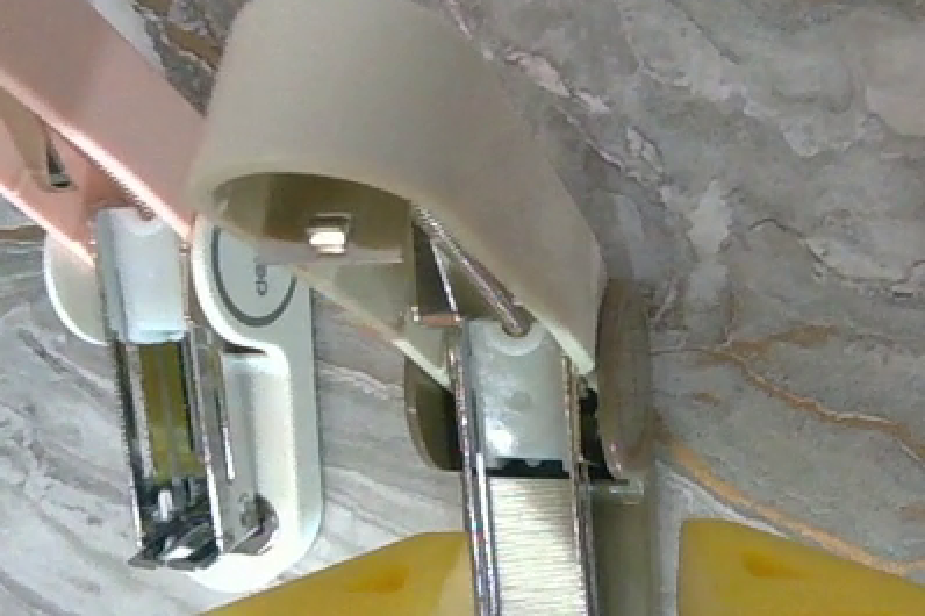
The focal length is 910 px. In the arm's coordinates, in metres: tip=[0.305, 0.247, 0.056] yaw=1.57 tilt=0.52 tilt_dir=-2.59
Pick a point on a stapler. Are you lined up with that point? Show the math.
Stapler: pixel (368, 154)
Spot straight below the gripper: (633, 496)
Offset right in the image ≈ -0.004 m
Offset up in the image ≈ 0.041 m
Image right, in the arm's axes = (cos(yaw), sin(yaw)) = (cos(1.57), sin(1.57)) = (0.001, 1.000)
Image up, in the arm's axes = (-sin(yaw), cos(yaw)) = (-1.000, 0.001)
Move = offset right × image right + offset up × image up = -0.004 × (0.001, 1.000) + 0.041 × (-1.000, 0.001) = (-0.041, -0.004) m
Target = tip + move = (0.305, 0.247) + (-0.041, -0.004) = (0.264, 0.243) m
Distance to move = √((-0.041)² + (-0.004)²) = 0.041 m
Lined up (within 0.02 m)? 0.041 ≥ 0.02, so no
